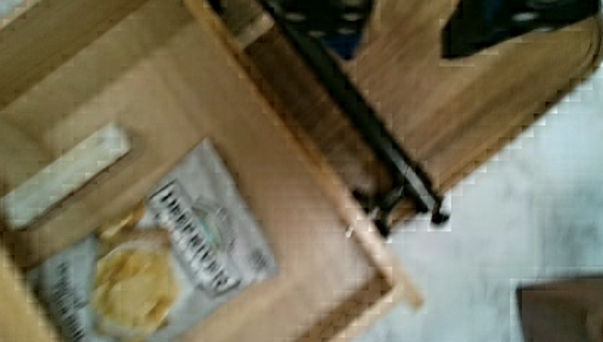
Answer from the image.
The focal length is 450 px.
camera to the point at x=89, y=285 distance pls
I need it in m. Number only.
0.369

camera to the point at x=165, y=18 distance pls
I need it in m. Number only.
0.428

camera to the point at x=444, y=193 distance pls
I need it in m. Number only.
0.418

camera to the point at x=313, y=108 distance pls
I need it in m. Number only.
0.428

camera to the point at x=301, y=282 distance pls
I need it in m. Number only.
0.400

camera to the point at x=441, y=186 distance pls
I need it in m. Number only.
0.417

